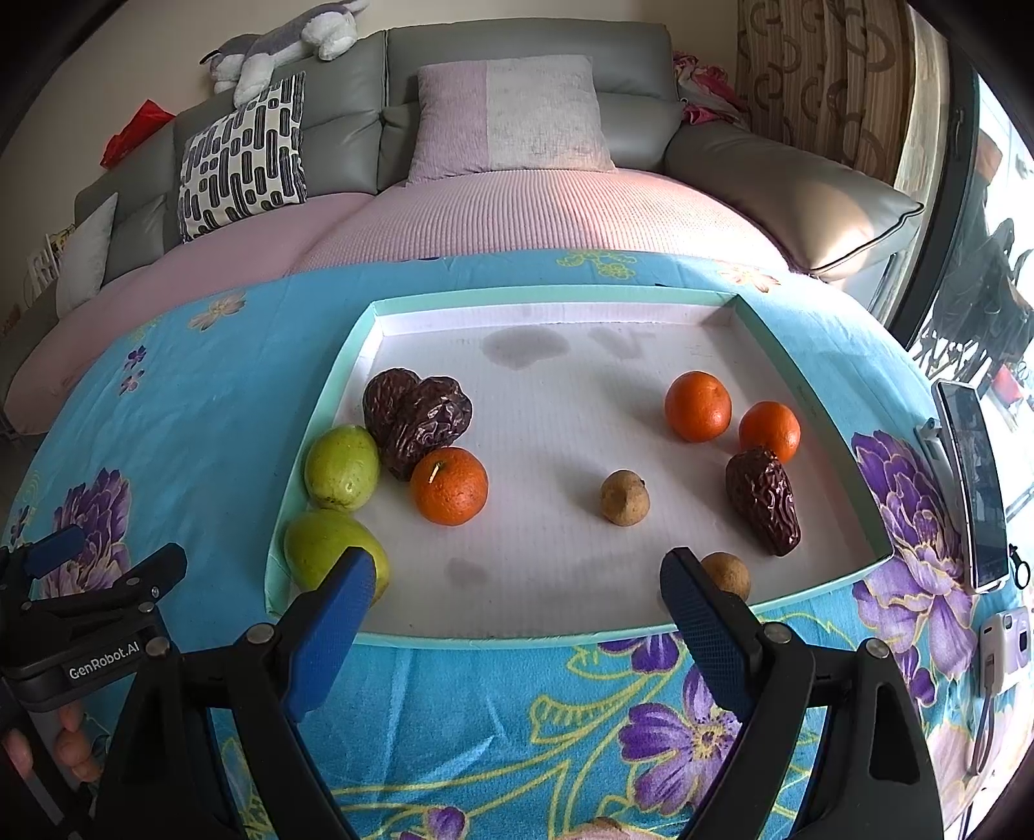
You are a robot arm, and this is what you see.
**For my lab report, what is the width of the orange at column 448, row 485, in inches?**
That'd be about 1.4 inches.

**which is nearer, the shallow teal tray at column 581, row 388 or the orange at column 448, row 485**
The orange is closest.

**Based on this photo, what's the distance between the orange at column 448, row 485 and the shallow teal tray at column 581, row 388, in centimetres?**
About 11.6 centimetres apart.

